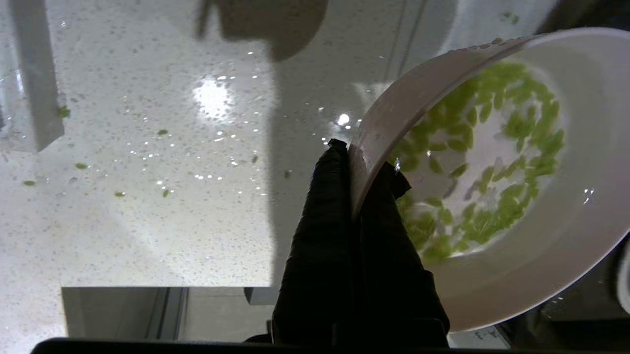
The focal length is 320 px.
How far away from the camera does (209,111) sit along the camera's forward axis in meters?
0.28

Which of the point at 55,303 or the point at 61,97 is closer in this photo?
the point at 61,97

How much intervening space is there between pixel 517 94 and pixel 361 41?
0.17m

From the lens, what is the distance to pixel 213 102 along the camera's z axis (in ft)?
0.90

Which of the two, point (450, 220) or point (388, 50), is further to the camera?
point (388, 50)

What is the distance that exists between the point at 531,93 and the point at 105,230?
1.139 feet

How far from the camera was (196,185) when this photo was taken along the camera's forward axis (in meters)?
0.30

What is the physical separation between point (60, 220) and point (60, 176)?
4.6 cm

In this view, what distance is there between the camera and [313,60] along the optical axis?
0.28 meters

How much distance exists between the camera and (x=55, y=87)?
23.7 cm

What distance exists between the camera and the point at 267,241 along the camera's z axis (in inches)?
14.23

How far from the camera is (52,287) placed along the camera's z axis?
0.32 m

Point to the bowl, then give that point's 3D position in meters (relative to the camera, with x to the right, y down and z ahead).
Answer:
[541, 275], at (0.114, 0.048, 0.160)

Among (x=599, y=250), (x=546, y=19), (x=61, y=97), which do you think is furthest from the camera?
(x=546, y=19)

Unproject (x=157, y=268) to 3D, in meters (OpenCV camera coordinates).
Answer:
(-0.168, 0.093, 0.340)

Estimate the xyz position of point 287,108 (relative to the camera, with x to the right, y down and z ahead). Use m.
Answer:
(-0.026, -0.066, 0.294)

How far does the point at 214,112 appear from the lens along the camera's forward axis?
0.28m

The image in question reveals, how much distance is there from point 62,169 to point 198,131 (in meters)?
0.12
